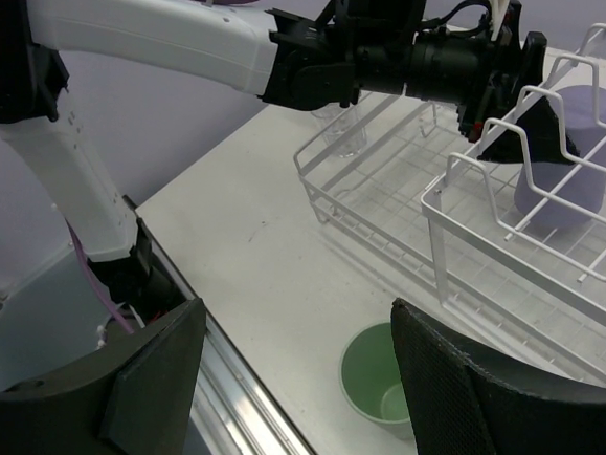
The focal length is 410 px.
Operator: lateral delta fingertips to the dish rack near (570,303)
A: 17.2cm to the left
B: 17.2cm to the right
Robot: B
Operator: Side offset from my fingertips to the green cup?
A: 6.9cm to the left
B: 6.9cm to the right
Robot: B
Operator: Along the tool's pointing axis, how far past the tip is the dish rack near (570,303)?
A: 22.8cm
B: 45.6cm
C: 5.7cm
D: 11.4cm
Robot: C
